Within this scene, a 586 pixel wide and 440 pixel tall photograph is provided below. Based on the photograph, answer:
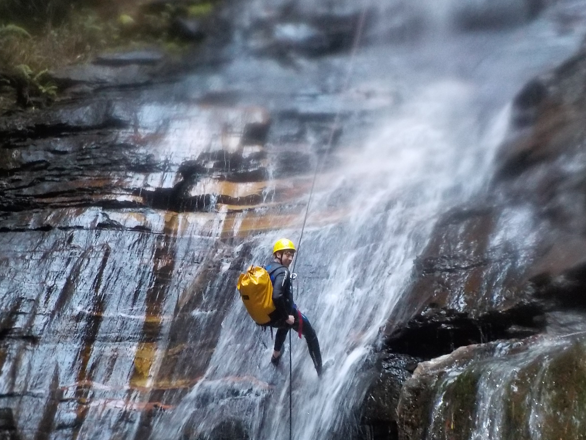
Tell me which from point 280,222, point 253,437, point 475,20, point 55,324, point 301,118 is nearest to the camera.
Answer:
point 253,437

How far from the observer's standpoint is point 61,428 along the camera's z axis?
6.31 meters

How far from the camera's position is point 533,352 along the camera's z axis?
4.27 metres

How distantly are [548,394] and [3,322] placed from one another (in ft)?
18.7

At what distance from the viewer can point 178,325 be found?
23.8 ft

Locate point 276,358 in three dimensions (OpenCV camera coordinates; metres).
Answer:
(-0.17, 1.37, 6.33)

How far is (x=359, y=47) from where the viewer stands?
12.8m

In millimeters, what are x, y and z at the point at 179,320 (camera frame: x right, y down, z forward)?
(-1293, 1143, 7294)

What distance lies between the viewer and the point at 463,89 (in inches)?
437

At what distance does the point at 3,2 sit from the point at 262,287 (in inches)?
398

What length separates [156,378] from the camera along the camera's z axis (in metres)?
6.74

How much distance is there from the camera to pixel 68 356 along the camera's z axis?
22.5 ft

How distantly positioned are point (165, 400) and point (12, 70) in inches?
282

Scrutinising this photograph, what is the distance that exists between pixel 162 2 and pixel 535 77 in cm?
825

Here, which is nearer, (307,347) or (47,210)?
(307,347)

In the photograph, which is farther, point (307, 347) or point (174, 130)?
point (174, 130)

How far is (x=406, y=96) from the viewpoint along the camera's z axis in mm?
11480

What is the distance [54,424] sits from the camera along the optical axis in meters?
6.33

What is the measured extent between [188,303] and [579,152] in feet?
14.3

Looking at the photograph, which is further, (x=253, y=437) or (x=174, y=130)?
(x=174, y=130)

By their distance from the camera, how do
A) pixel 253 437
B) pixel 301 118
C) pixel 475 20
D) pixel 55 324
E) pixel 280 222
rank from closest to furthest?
pixel 253 437 → pixel 55 324 → pixel 280 222 → pixel 301 118 → pixel 475 20

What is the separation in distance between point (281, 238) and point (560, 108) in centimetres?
321

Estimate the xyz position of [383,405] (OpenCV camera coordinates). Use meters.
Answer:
(0.74, 1.51, 5.24)
